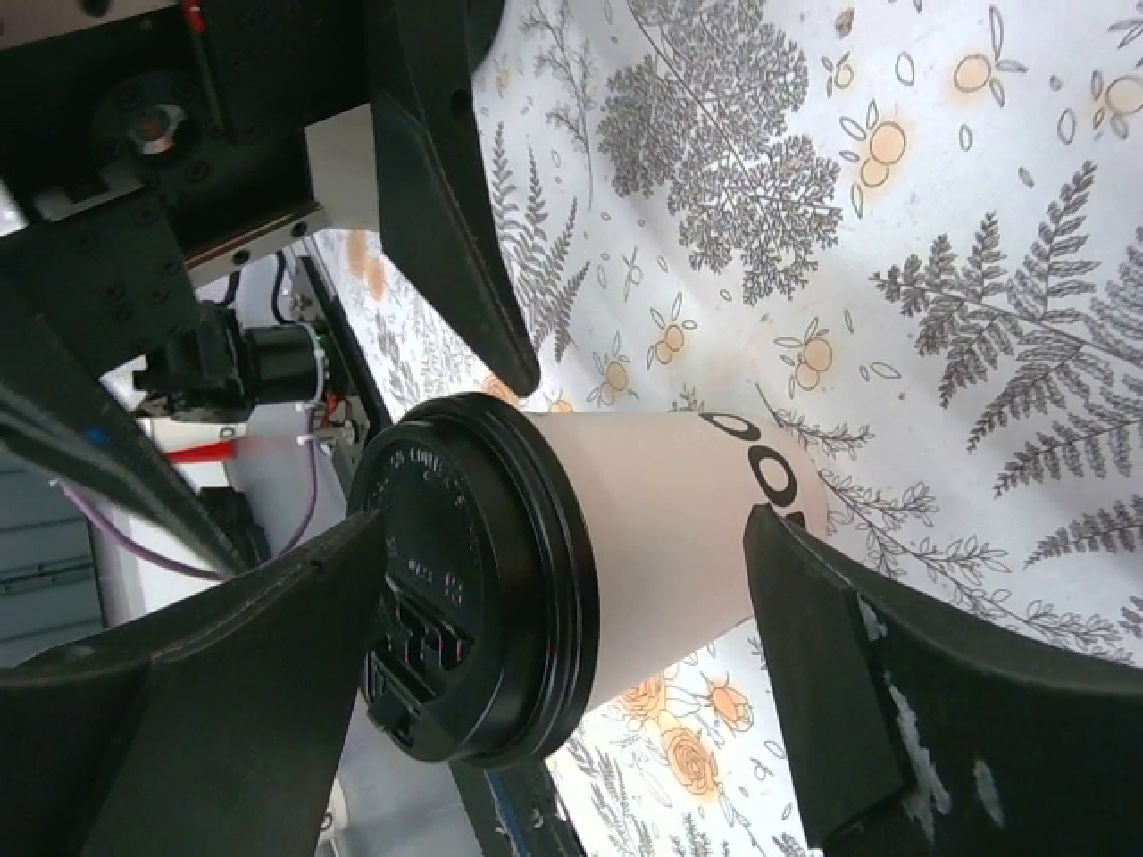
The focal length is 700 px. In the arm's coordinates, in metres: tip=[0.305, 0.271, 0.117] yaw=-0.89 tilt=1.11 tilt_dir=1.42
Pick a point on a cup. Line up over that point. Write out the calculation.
Cup: at (565, 561)
Spot straight below the gripper: (565, 526)
Offset right in the picture ≈ 0.006 m
Offset up in the picture ≈ -0.005 m
Picture right, in the arm's axes = (cos(yaw), sin(yaw)) = (cos(-0.89), sin(-0.89)) = (0.629, -0.777)
Picture up, in the arm's axes = (-sin(yaw), cos(yaw)) = (0.777, 0.629)
Move = offset right · picture right + offset up · picture up = 0.006 · (0.629, -0.777) + (-0.005) · (0.777, 0.629) = (0.000, -0.008) m
New position = tip + move = (0.305, 0.271) + (0.000, -0.008) = (0.305, 0.263) m
Distance to move = √(0.000² + (-0.008)²) = 0.008 m
Lined up before the move (within 0.02 m)? 0.008 < 0.02, so yes
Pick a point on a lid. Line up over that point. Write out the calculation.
Lid: at (483, 659)
Spot straight below the gripper: (565, 526)
Offset right in the picture ≈ -0.002 m
Offset up in the picture ≈ -0.025 m
Picture right, in the arm's axes = (cos(yaw), sin(yaw)) = (cos(-0.89), sin(-0.89)) = (0.629, -0.777)
Picture up, in the arm's axes = (-sin(yaw), cos(yaw)) = (0.777, 0.629)
Move = offset right · picture right + offset up · picture up = -0.002 · (0.629, -0.777) + (-0.025) · (0.777, 0.629) = (-0.021, -0.014) m
New position = tip + move = (0.305, 0.271) + (-0.021, -0.014) = (0.284, 0.257) m
Distance to move = √((-0.021)² + (-0.014)²) = 0.025 m
Lined up before the move (within 0.02 m)? 0.025 ≥ 0.02, so no
